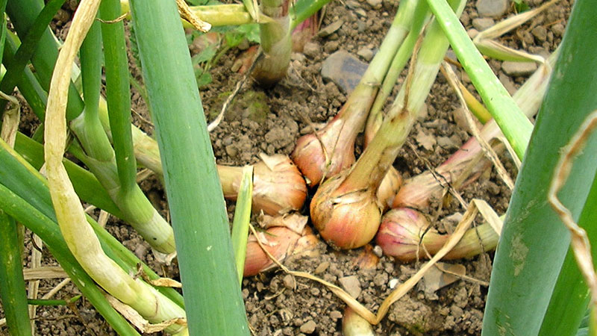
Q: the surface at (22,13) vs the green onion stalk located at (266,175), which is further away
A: The green onion stalk located at (266,175).
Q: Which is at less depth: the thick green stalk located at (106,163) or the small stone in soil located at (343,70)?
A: The thick green stalk.
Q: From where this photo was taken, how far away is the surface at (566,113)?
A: ~0.318 m.
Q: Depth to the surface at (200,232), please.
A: ~0.350 m.
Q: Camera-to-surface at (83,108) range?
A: ~0.467 m.
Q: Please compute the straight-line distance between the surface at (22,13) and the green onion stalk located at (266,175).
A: ~0.187 m.
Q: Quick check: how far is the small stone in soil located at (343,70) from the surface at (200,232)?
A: ~0.310 m.
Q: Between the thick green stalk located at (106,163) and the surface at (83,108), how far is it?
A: ~0.030 m.
